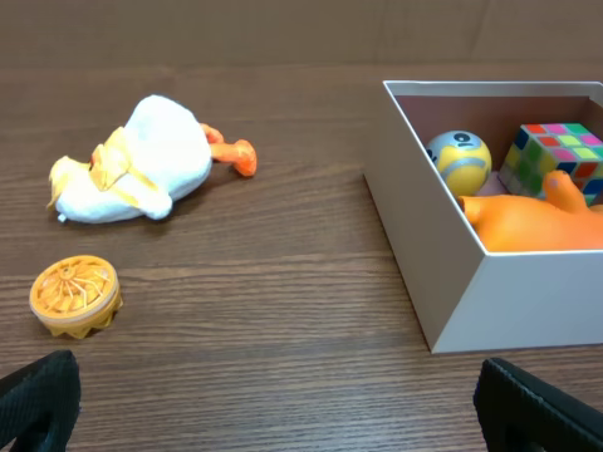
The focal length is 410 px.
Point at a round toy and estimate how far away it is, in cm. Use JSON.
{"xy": [459, 152], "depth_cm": 33.0}
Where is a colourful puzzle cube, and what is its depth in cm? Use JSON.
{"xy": [553, 146], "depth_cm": 33.1}
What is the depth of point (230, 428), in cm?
21.8
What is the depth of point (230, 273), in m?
0.297
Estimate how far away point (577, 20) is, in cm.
59.0
